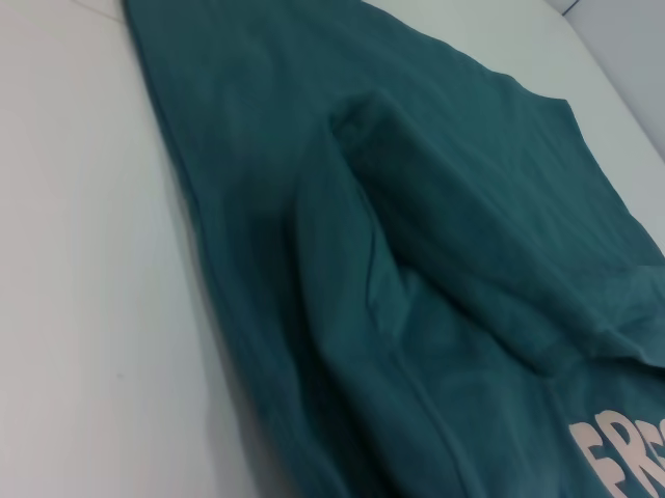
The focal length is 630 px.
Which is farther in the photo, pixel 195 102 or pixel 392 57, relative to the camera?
pixel 392 57

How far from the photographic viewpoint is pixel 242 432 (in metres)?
0.204

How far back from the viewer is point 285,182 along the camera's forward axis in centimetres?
29.4

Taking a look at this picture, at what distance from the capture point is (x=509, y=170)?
1.597 feet

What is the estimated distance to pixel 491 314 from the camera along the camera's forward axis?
0.316 meters

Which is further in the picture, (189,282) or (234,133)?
(234,133)

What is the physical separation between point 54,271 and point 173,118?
96 mm

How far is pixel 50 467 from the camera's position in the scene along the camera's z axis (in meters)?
0.163

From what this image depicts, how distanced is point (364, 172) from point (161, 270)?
11.3 centimetres

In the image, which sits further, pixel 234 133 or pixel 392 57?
pixel 392 57

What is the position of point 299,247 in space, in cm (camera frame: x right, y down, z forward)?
(-1.1, -0.2, 26.8)

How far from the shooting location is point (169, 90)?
0.909ft

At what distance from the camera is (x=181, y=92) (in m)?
0.282

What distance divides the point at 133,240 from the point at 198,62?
12.1 centimetres

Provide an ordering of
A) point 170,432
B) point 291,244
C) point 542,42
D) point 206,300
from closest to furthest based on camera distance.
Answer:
point 170,432 → point 206,300 → point 291,244 → point 542,42

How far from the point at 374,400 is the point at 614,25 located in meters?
0.954

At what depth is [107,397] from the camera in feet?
0.602

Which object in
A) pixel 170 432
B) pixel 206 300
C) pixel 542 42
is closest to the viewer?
pixel 170 432

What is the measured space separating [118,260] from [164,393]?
0.049 metres

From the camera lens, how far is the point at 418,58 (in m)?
0.502

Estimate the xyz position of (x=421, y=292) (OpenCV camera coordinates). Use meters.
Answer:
(0.046, 0.019, 0.308)

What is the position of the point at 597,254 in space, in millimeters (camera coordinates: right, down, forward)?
(213, 1, 500)

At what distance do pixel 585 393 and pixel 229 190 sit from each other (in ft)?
0.759
